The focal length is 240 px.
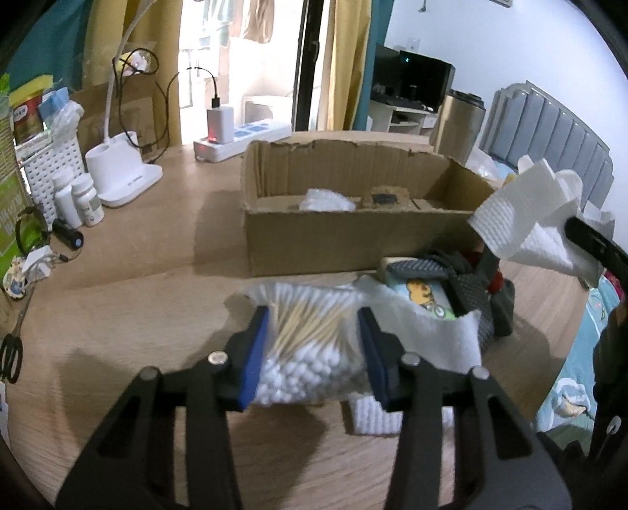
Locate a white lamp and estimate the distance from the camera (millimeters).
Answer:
[122, 173], 246 millimeters

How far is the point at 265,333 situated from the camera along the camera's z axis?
10.5 cm

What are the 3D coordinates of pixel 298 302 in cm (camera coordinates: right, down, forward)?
(-0.7, 2.6, 12.8)

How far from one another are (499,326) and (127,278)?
1.059ft

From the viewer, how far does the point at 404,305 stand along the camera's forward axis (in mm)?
136

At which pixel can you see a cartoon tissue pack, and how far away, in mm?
[424, 294], 156 mm

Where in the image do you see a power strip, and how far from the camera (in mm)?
(243, 137), 351 mm

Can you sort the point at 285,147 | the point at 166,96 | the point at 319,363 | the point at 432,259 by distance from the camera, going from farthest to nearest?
the point at 166,96
the point at 285,147
the point at 432,259
the point at 319,363

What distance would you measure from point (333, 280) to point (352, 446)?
0.406 feet

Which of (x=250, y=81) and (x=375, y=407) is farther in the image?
(x=250, y=81)

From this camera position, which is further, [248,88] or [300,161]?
[248,88]

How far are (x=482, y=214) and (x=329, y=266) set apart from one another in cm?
12.7

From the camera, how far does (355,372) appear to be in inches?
3.94

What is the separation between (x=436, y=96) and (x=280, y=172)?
71.70 inches

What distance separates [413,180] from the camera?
0.274 meters

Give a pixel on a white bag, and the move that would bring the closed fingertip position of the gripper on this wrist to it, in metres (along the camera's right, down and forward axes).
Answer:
(326, 200), offset (0.012, -0.080, 0.070)

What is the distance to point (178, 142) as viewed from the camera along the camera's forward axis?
448mm

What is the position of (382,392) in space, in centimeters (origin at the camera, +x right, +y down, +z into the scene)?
(2.3, 4.5, 6.7)

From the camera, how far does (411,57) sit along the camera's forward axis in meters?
1.273

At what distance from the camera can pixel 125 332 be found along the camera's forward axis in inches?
5.17

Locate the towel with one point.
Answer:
[522, 220]

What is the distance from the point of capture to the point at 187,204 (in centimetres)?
24.8
